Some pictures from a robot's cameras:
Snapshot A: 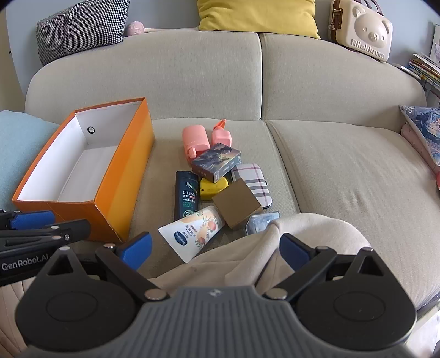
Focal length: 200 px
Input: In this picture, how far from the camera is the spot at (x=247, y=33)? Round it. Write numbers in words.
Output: Forty-three centimetres
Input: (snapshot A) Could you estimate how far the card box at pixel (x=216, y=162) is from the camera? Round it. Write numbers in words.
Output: Thirty-six centimetres
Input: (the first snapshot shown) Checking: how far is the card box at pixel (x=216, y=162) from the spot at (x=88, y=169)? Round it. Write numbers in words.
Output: Thirty centimetres
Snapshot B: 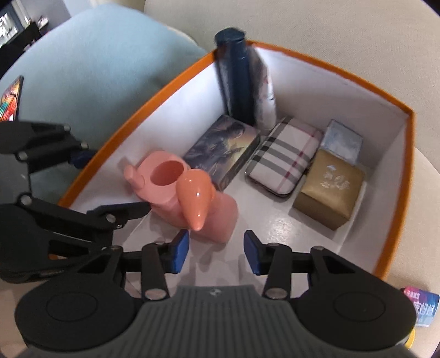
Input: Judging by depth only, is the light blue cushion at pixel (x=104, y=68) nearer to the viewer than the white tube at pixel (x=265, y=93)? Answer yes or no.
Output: No
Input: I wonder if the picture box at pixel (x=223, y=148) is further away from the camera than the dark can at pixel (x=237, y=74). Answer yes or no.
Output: Yes
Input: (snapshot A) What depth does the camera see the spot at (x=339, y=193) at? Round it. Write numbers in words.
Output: Thirty-six centimetres
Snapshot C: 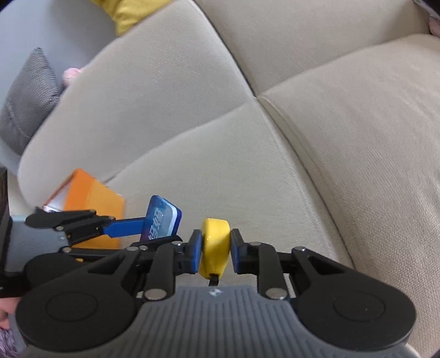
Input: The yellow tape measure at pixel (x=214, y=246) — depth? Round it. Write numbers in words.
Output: Twelve centimetres
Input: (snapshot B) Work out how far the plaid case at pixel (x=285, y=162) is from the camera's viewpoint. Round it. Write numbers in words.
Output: Twenty centimetres
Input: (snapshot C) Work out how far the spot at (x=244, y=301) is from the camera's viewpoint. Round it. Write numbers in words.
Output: Five centimetres
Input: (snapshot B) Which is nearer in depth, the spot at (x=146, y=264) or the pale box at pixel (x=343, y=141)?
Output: The spot at (x=146, y=264)
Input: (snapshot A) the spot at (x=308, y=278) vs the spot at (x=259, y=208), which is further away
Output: The spot at (x=259, y=208)
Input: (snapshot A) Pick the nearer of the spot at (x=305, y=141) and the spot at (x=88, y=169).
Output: The spot at (x=88, y=169)
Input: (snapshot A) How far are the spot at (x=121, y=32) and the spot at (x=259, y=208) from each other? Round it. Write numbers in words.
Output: Sixty-four centimetres
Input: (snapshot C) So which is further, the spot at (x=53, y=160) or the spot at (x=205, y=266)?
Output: The spot at (x=53, y=160)
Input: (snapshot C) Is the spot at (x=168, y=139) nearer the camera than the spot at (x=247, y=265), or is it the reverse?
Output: The spot at (x=247, y=265)
